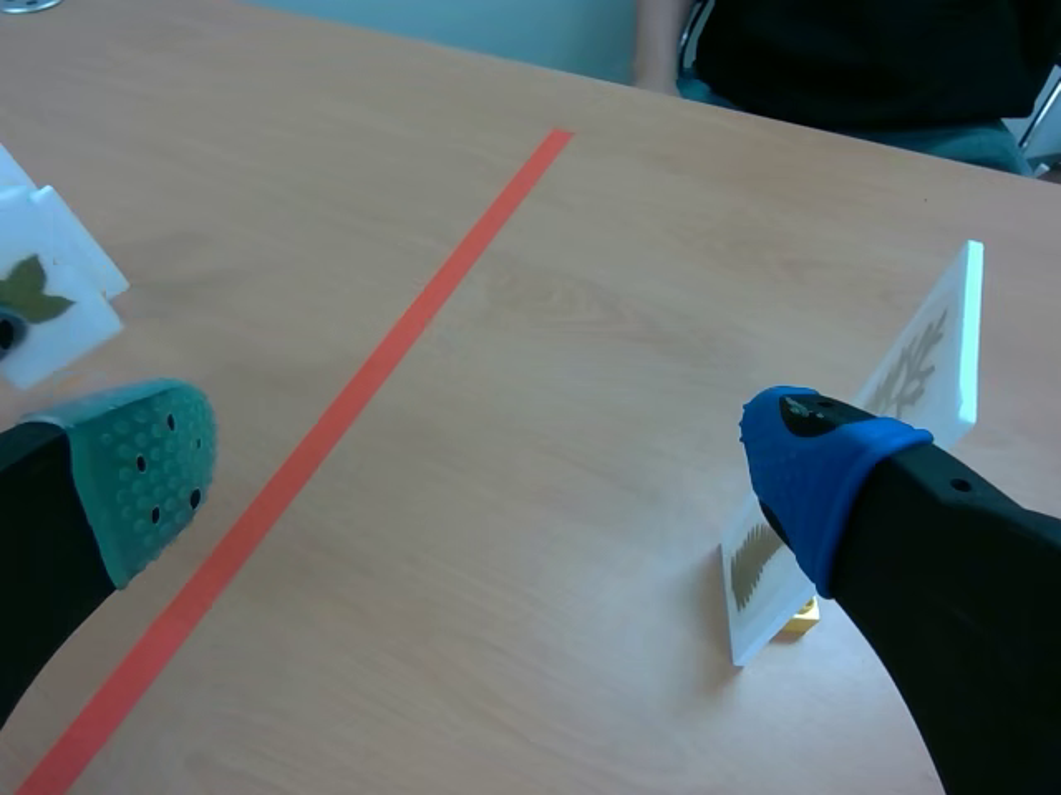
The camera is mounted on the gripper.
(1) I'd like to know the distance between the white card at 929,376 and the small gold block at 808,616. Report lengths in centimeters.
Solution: about 13.5 centimetres
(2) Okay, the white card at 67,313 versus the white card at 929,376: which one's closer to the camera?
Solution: the white card at 929,376
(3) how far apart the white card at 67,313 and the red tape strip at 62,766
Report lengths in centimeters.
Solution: about 22.1 centimetres
